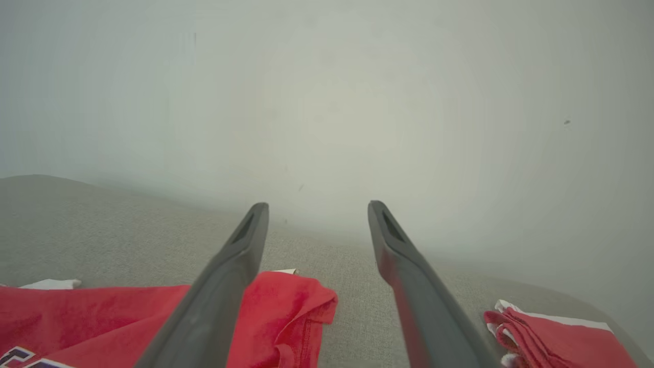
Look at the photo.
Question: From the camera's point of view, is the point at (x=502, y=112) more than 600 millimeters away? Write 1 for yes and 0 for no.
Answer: 0

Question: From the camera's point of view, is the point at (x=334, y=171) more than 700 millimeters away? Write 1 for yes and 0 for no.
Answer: 0

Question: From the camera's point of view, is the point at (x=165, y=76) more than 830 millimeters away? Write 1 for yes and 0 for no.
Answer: 0

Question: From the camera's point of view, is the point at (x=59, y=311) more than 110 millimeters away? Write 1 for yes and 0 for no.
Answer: 1

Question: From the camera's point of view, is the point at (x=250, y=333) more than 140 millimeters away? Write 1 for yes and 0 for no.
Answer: 1

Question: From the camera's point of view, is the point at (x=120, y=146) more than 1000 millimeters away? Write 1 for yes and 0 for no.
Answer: 0

